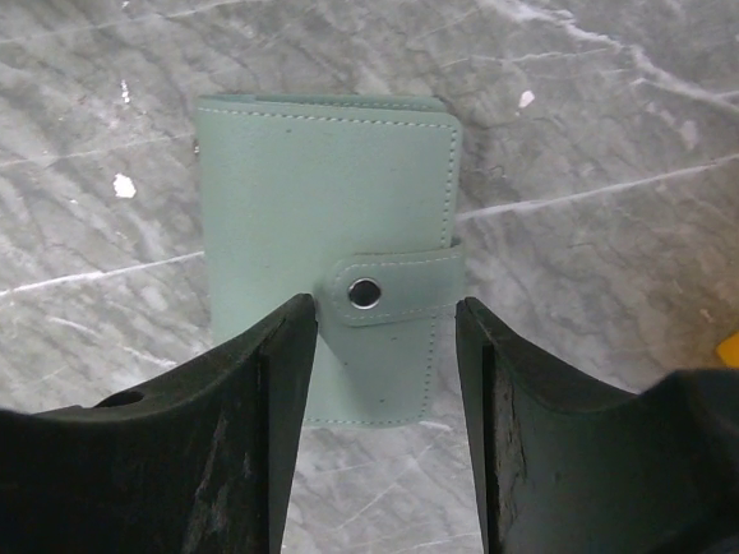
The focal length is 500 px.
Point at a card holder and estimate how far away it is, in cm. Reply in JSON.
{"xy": [331, 190], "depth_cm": 14.7}
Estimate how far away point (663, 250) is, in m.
0.172
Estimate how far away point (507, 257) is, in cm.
17.1
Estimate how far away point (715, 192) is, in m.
0.165
